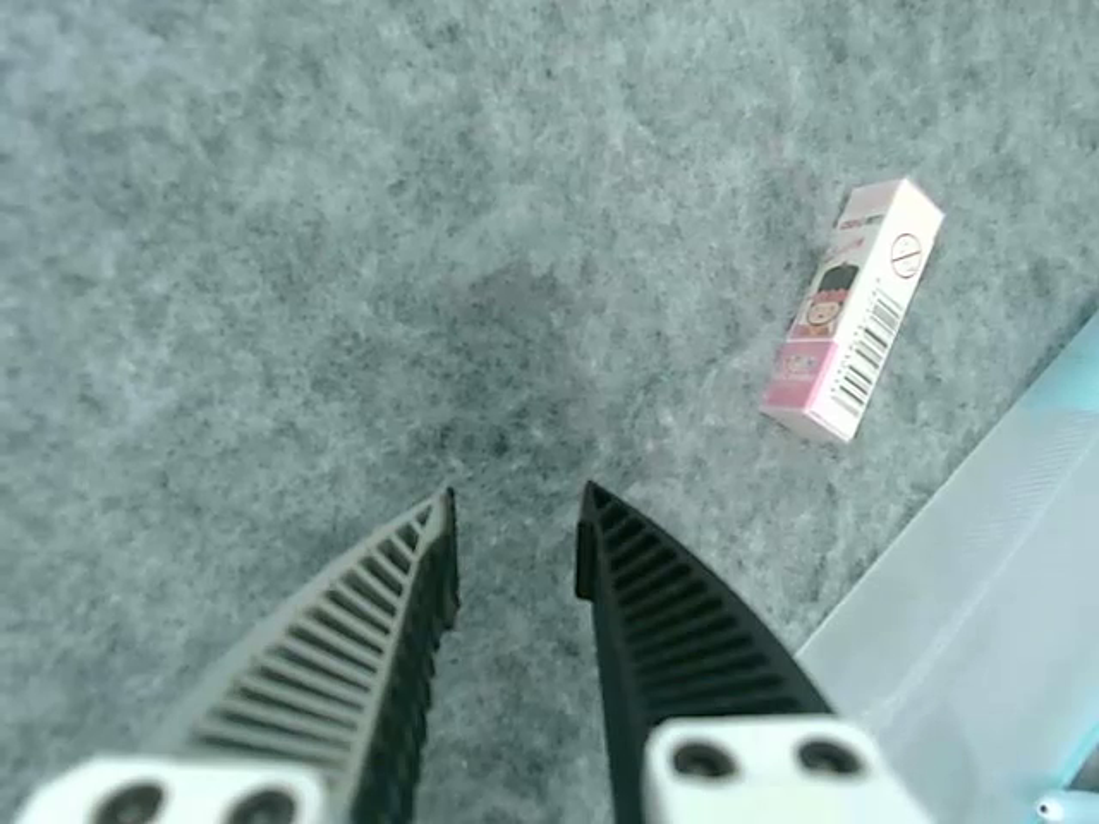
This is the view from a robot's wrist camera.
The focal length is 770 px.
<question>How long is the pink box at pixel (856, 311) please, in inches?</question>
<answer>around 3 inches</answer>
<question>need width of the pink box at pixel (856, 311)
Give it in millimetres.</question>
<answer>around 25 millimetres</answer>
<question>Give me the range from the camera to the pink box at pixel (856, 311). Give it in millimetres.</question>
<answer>around 199 millimetres</answer>
